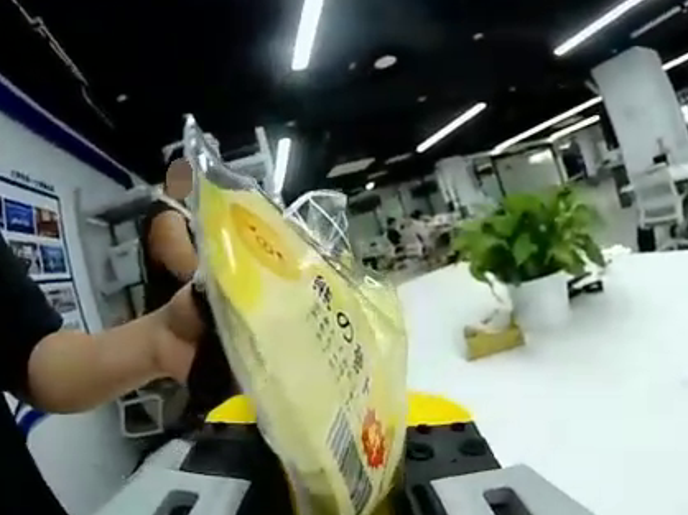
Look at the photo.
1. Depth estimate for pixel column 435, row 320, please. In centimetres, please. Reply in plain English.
Looking through the camera, pixel column 435, row 320 is about 107.7 centimetres away.
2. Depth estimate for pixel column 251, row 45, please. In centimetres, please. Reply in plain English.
Looking through the camera, pixel column 251, row 45 is about 240.2 centimetres away.
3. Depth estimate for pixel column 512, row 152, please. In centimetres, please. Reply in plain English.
Looking through the camera, pixel column 512, row 152 is about 475.1 centimetres away.
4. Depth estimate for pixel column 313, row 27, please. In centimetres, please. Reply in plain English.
Looking through the camera, pixel column 313, row 27 is about 208.1 centimetres away.
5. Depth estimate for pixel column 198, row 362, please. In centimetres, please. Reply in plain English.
Looking through the camera, pixel column 198, row 362 is about 21.7 centimetres away.
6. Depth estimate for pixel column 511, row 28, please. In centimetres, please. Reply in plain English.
Looking through the camera, pixel column 511, row 28 is about 285.9 centimetres away.
